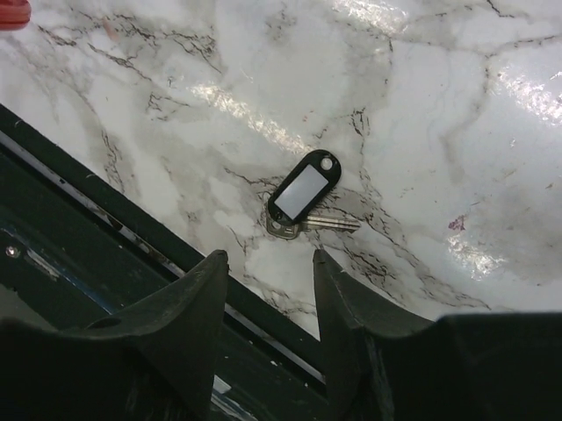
[request] Pixel x=57, y=155 is how far from the camera? Use cm.
[reply] 24.4cm.
[request] Is the gap between the camera and pixel x=286, y=309 smaller than 11cm?
[reply] No.
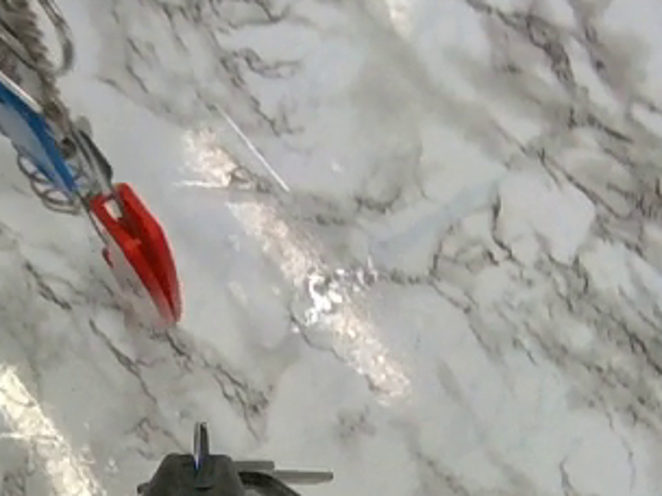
[request] Pixel x=434, y=440 is how far from the camera? Use cm.
[reply] 34.1cm.
[request] Is the gap between the camera and pixel x=299, y=64 smaller than 28cm?
[reply] No.
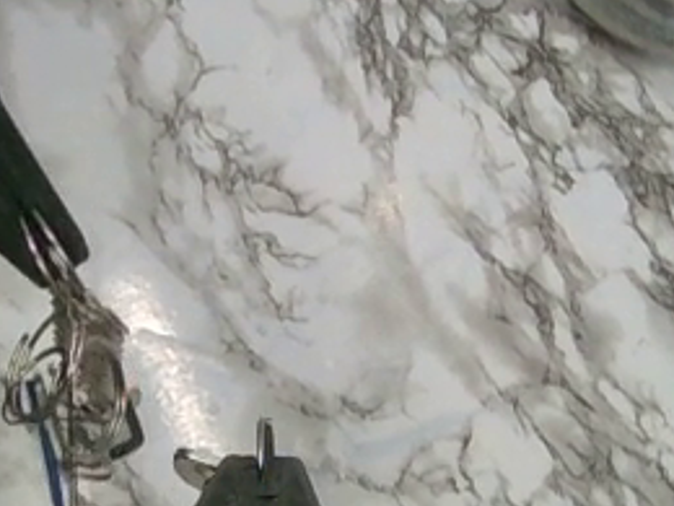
[request] Pixel x=154, y=185 is how far from the camera? Use cm.
[reply] 48.8cm.
[request] Is the gap between the camera and pixel x=104, y=278 smaller than 20cm?
[reply] No.
